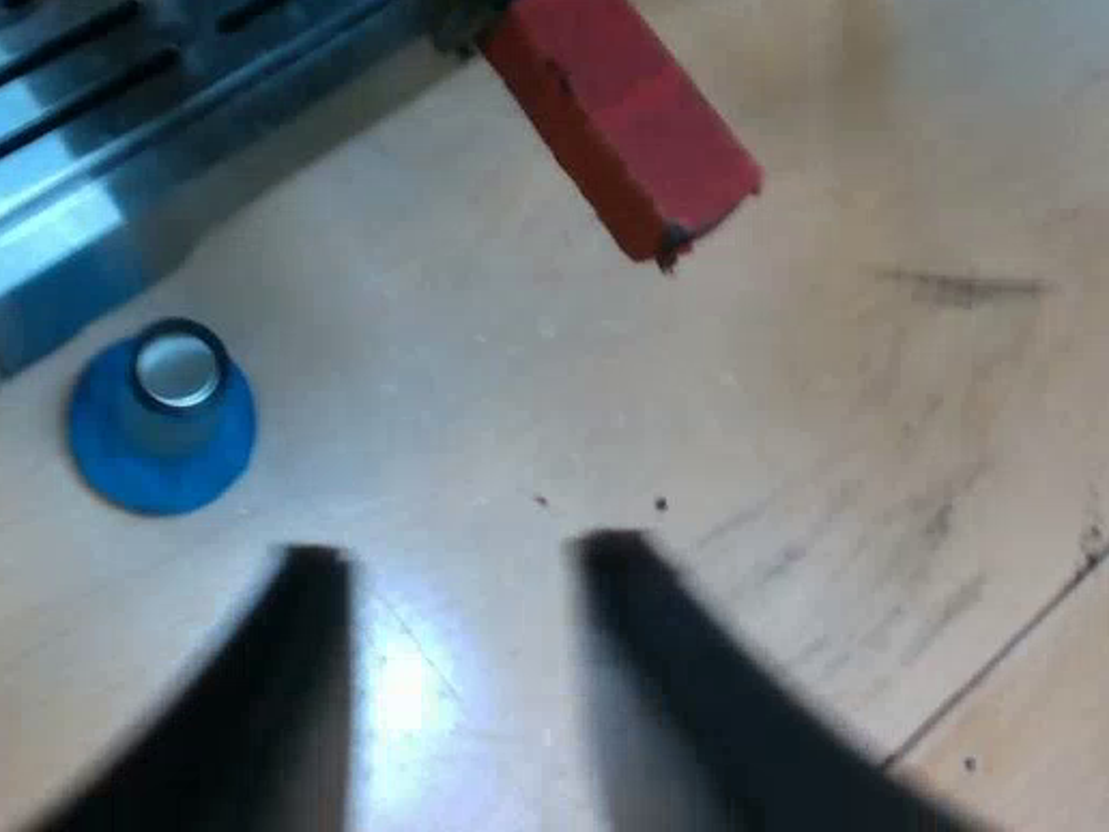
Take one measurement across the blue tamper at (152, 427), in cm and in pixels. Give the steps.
True span: about 5.1 cm
Endpoints: (75, 466), (246, 381)
Apparent span = sqrt((246 - 75)^2 + (466 - 381)^2) = 191 px
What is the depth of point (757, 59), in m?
0.452
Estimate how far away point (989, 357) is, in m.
0.442
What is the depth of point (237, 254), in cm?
38.4
